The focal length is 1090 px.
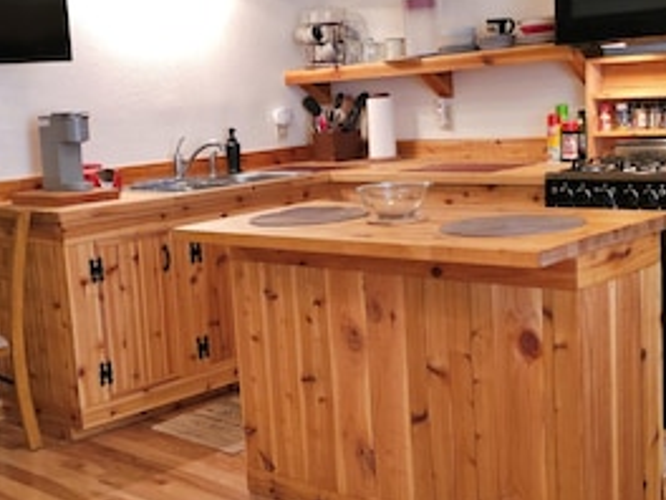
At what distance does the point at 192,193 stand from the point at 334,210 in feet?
4.13

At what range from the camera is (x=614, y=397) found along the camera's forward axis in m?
2.74

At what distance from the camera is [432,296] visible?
9.45 ft

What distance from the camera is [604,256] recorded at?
2.68 metres

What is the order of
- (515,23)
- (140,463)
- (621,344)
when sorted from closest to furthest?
1. (621,344)
2. (140,463)
3. (515,23)

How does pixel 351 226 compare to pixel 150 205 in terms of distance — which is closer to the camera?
pixel 351 226

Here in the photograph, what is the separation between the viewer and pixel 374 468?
311 cm

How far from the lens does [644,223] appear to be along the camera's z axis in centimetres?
277

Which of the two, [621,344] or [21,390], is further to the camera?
[21,390]

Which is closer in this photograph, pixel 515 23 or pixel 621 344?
pixel 621 344

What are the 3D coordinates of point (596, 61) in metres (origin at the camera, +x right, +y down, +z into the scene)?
(1.09, -0.78, 4.64)

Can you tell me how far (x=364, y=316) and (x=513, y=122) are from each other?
7.78ft

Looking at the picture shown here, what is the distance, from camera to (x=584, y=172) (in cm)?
414

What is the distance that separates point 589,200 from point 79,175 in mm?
2012

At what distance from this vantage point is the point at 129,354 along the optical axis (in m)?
4.36

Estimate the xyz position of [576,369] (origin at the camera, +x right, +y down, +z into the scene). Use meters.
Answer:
(0.58, 0.29, 2.62)

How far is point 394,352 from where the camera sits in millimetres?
2999

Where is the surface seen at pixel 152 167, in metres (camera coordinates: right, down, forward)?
(-0.84, -0.38, 5.04)

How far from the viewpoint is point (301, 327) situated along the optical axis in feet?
10.6

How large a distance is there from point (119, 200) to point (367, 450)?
1.71m

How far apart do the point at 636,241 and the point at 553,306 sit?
325mm

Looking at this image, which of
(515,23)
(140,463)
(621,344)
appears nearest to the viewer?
(621,344)

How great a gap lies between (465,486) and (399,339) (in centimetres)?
43
